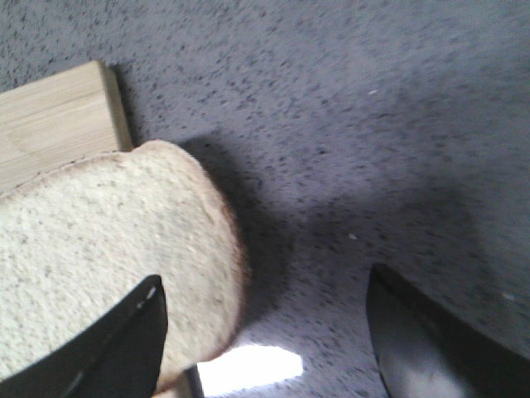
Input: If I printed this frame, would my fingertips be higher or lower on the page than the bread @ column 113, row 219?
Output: Lower
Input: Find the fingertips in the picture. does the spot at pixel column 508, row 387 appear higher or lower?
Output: Lower
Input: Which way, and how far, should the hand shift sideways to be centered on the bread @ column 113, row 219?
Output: Left by 7.0 cm
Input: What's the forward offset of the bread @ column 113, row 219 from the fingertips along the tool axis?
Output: ~6.7 cm
